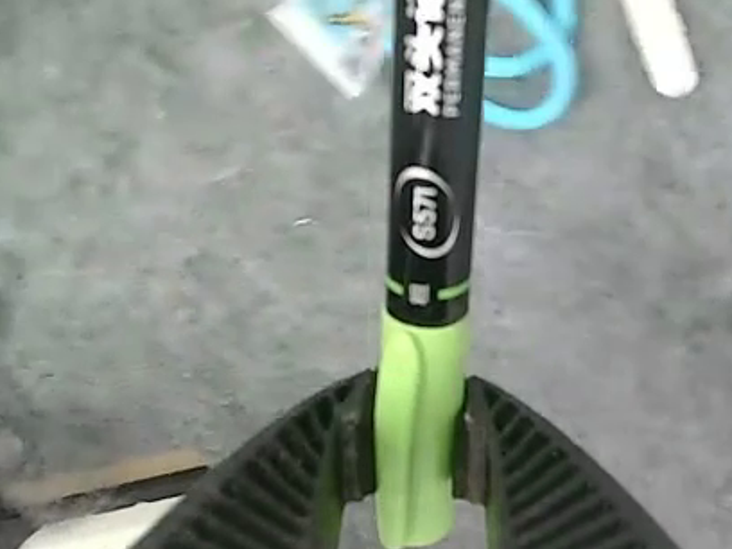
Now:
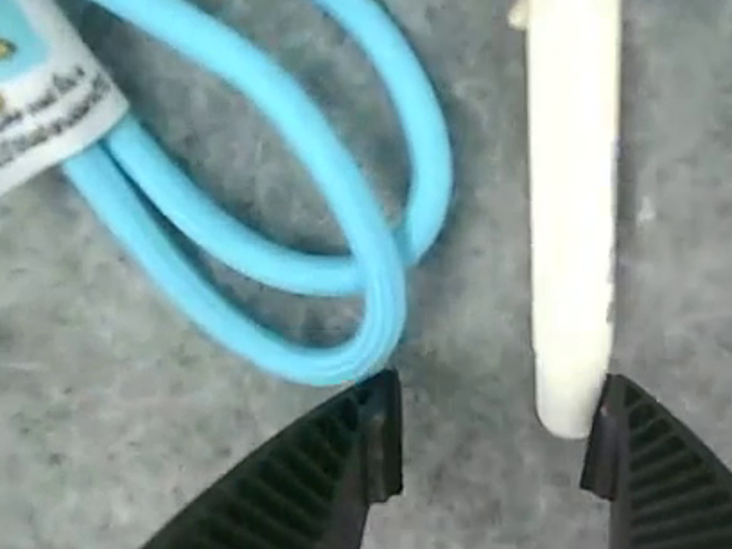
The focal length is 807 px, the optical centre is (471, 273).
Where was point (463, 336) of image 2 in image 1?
[605, 64]
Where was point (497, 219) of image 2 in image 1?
out of view
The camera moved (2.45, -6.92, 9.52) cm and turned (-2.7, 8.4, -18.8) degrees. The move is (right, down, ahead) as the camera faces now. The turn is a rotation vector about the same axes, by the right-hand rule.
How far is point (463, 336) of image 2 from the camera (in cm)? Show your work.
In image 1: (605, 64)
Lens distortion: small
Corrected for the turn = (605, 64) rotated by (2.7, -8.4, 18.8) degrees = (554, 63)
Disparity in y = 63 - 336 = -273 px
Pixels from centre = 63 - 273 = -210 px
Depth = (focal length × move down - pixels from centre × move ahead) / disparity = (807 × (-6.92) - (-210) × 9.52) / (-273) = (-5584.44 - (-1999.2)) / (-273) = -3585.24 / (-273) = 13.1 cm
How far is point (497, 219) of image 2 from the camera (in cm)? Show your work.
In image 1: out of view, so can't triangulate
Depth ≈ 12.6 cm
